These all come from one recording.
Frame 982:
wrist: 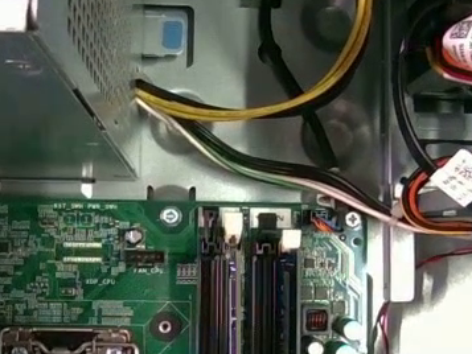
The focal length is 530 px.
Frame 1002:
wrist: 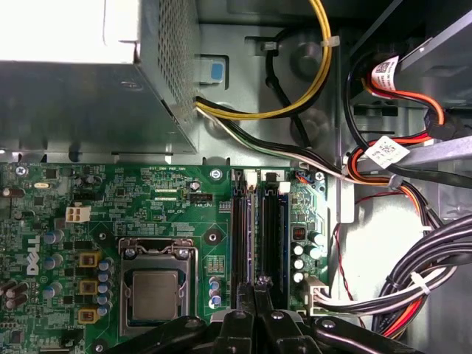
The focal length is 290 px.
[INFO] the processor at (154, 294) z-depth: 19 cm
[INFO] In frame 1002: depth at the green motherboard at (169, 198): 20 cm
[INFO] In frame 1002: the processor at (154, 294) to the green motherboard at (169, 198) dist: 6 cm
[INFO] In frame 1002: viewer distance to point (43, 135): 15 cm
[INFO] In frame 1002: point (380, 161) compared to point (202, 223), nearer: Point (380, 161)
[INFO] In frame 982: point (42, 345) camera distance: 19 cm
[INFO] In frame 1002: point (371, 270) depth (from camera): 22 cm
